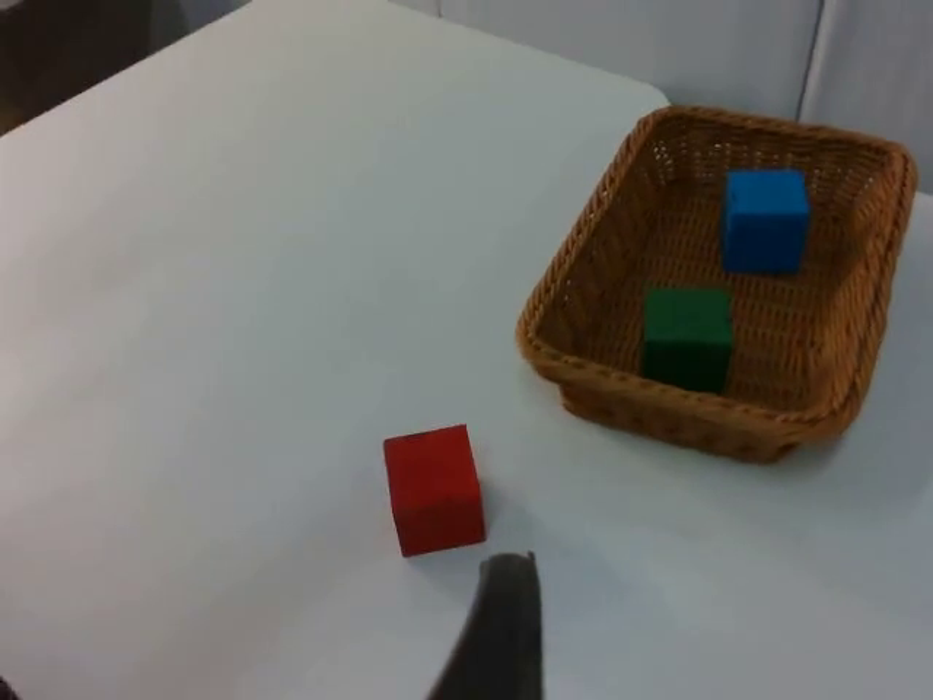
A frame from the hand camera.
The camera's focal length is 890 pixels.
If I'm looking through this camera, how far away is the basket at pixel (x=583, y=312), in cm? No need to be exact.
~59 cm
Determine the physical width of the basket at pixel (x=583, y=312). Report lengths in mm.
~196 mm
